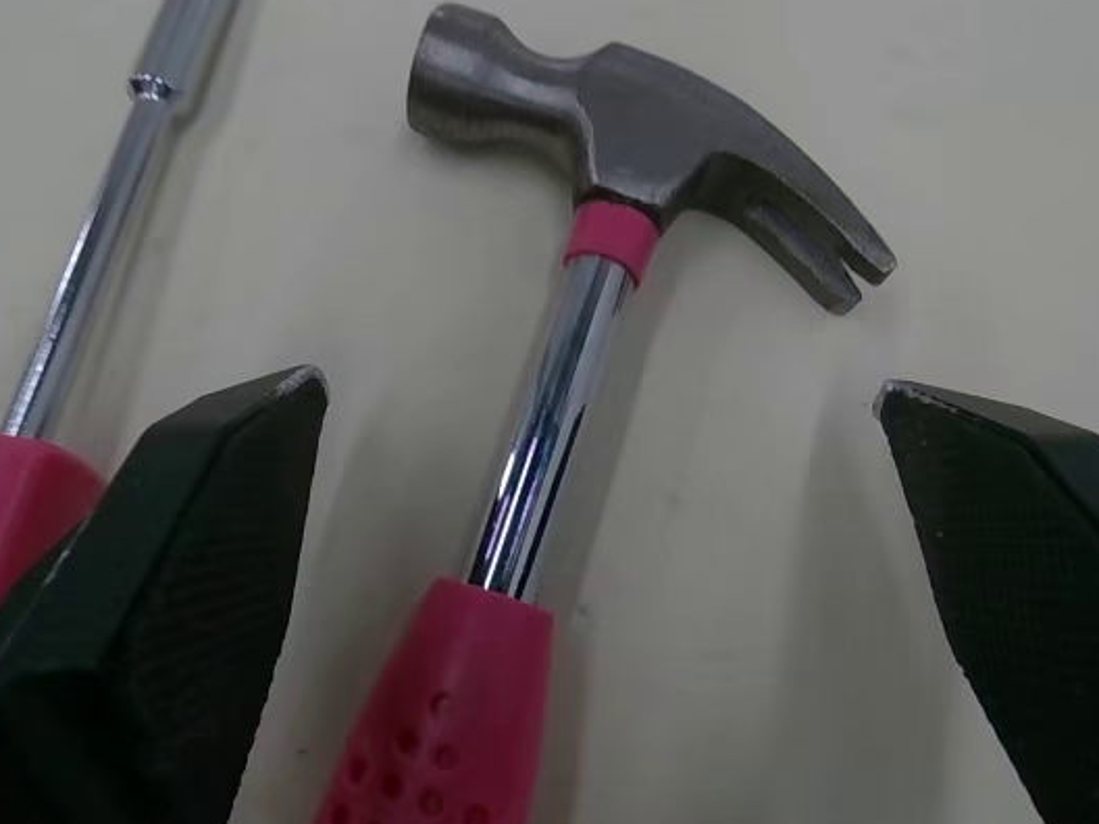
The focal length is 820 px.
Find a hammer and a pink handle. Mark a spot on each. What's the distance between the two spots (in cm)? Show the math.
Hammer: pixel (652, 144), depth ≈ 11.7 cm
Pink handle: pixel (440, 762), depth ≈ 8.9 cm
Gap in the image plane ≈ 7.9 cm
Depth gap = 11.7 - 8.9 = 2.8 cm
Total distance = √(gap in the image plane² + depth gap²) = √(7.9² + 2.8²) = 8.4 cm
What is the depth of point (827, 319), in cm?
12.5
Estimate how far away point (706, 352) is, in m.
0.123
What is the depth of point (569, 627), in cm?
10.8
